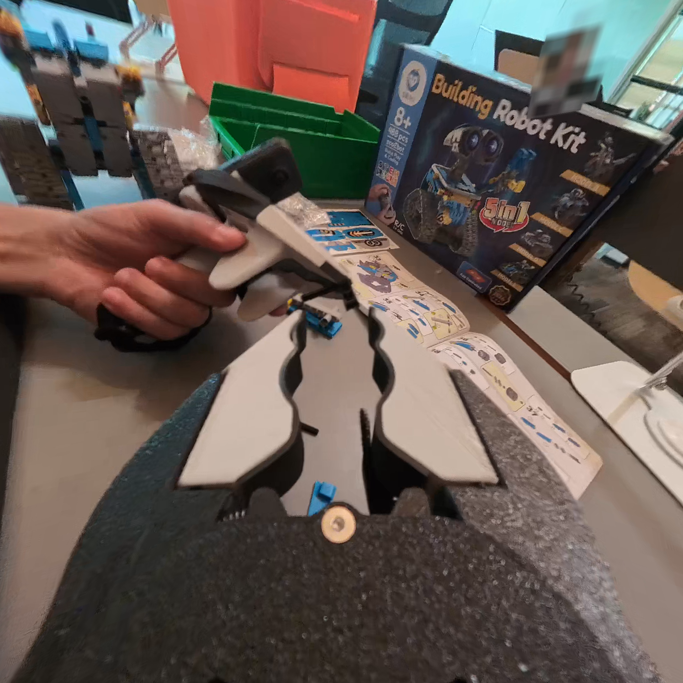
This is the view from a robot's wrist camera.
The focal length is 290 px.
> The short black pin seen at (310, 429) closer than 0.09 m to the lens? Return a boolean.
false
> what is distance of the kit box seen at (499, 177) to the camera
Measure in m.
0.358 m
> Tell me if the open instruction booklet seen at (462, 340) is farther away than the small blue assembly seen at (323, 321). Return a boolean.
true
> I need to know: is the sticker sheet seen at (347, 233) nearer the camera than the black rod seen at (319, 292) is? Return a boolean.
false
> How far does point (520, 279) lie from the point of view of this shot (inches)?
15.3 in
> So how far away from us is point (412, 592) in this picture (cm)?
4.3 cm
